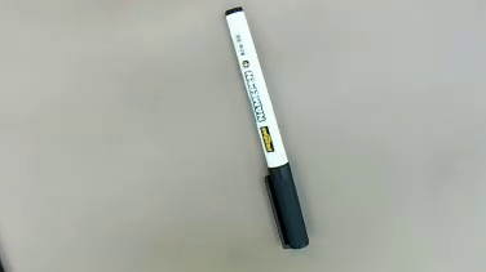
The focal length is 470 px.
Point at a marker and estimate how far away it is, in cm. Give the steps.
Location: (279, 175)
Endpoints: (236, 8), (296, 247)
Apparent size = sqrt((296 - 236)**2 + (247 - 8)**2) = 246 px
Actual size ~ 13.5 cm
Depth = focal length * actual size / apparent size = 470 * 13.5 / 246 = 25.8 cm
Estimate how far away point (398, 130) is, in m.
0.26
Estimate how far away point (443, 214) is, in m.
0.27
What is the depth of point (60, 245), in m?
0.27
